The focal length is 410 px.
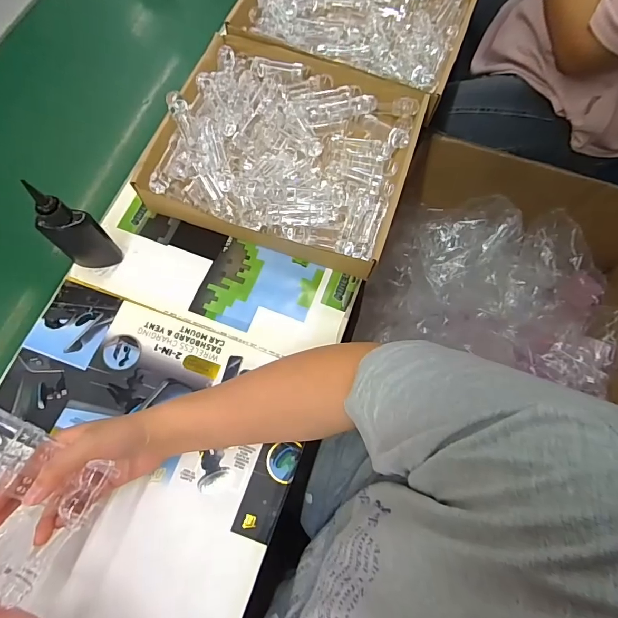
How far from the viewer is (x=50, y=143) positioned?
74.7 centimetres

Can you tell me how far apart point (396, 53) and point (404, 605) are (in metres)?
0.649

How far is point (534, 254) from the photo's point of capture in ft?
2.620

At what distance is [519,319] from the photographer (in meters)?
0.798

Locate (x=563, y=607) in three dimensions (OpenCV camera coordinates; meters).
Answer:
(0.104, 0.122, 0.166)

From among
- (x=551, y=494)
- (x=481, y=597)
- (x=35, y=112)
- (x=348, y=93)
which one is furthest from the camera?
(x=35, y=112)

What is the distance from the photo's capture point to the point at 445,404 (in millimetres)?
269

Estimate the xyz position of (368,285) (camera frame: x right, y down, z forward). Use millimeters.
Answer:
(126, -50, 868)

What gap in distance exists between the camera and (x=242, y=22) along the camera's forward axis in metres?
0.594

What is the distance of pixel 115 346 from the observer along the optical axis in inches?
18.37

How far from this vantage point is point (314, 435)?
1.334 feet

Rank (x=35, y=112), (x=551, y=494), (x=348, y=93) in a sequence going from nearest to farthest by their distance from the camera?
(x=551, y=494), (x=348, y=93), (x=35, y=112)

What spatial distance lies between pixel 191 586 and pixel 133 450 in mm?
152

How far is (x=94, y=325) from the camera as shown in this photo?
0.475m

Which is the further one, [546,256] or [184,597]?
[546,256]

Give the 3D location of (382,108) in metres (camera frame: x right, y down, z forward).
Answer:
(0.103, -0.282, 0.574)

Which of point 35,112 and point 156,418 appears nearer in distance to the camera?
point 156,418

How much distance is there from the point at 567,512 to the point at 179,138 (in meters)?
0.530

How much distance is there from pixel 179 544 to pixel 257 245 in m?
0.340

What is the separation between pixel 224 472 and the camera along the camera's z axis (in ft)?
1.402

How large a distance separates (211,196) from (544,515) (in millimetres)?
444

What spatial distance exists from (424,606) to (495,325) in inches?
25.24
